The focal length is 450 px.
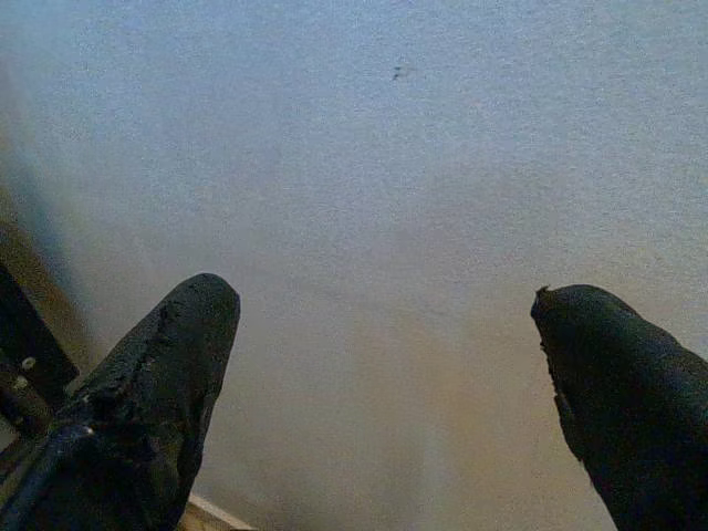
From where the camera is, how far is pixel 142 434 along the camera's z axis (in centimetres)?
6.0

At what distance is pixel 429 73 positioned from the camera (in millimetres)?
183

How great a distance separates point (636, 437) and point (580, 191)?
0.446ft

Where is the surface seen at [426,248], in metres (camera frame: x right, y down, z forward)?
(0.038, -0.006, 0.235)

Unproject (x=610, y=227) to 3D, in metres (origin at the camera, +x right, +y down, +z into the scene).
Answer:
(0.106, -0.014, 0.185)

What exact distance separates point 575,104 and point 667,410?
13.4cm

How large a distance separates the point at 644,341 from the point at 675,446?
0.018m

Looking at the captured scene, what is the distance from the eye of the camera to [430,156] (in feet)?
0.672

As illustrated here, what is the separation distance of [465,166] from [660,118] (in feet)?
0.240

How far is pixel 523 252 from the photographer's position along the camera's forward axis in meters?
0.211

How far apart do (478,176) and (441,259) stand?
0.169ft

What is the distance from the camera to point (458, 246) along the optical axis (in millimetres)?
225

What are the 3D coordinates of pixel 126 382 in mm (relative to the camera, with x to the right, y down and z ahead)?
(-32, 17, 62)

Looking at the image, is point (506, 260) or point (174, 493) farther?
point (506, 260)

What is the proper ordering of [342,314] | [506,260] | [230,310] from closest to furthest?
[230,310] < [506,260] < [342,314]

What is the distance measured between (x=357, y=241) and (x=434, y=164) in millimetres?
67

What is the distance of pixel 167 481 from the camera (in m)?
0.063

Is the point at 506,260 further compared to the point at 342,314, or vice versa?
the point at 342,314

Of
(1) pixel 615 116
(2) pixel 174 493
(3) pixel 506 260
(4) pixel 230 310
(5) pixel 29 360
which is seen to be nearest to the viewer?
(2) pixel 174 493

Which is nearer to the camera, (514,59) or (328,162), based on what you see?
(514,59)

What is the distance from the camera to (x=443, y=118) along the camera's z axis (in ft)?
0.630

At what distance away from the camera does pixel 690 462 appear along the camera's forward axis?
0.197 ft

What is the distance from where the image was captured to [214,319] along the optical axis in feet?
0.281
